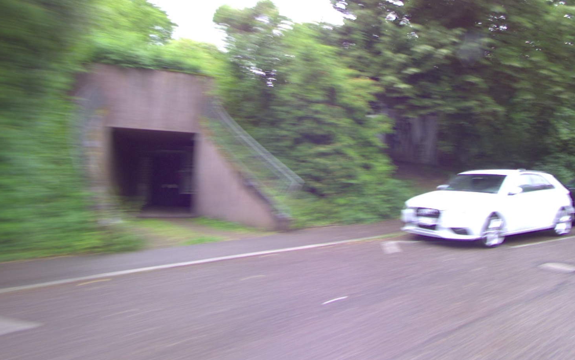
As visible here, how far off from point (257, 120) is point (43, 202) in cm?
779

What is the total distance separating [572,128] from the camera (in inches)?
679

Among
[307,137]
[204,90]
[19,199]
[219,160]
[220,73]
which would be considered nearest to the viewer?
[19,199]

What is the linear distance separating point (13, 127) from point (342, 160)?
270 inches

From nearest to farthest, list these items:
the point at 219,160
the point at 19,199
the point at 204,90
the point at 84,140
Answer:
the point at 19,199, the point at 84,140, the point at 219,160, the point at 204,90

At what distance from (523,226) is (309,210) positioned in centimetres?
466

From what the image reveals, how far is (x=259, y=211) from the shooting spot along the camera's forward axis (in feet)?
32.5

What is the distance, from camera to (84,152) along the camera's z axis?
7764 mm

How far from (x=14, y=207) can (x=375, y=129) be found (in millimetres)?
8806

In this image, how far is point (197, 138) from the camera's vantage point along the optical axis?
16500 millimetres

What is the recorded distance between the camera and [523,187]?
25.5 ft

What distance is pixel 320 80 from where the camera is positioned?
33.6ft

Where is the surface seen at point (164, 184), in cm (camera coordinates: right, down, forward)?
(-675, 19, 2181)

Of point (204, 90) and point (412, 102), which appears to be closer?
point (412, 102)

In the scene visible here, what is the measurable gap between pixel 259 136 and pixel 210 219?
305cm

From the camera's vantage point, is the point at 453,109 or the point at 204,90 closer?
the point at 453,109

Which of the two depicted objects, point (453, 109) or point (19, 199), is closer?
point (19, 199)

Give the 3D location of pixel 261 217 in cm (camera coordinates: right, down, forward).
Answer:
(-63, 89, 975)

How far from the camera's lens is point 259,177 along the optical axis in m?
11.4

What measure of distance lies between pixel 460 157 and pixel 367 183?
7.05 meters

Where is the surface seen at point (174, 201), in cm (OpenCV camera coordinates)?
(-616, 109, 2183)

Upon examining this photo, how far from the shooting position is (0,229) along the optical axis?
5.89m

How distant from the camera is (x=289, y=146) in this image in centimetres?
1119
